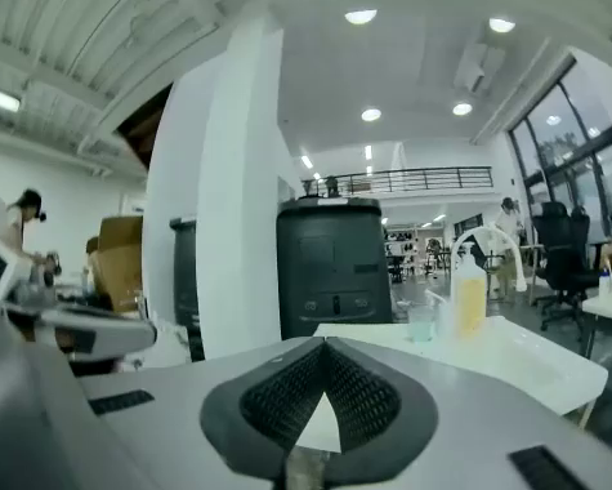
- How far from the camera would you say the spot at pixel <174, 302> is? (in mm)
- The camera is 1151 millimetres from the spot at pixel <174, 302>.
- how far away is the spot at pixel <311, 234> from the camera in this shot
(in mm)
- 865 millimetres, roughly.
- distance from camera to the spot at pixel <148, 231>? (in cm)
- Close to 117.8 centimetres.
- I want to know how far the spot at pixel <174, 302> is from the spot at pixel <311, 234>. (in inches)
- It comes to 40.4 inches.
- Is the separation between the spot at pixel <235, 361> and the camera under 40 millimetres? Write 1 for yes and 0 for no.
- 0
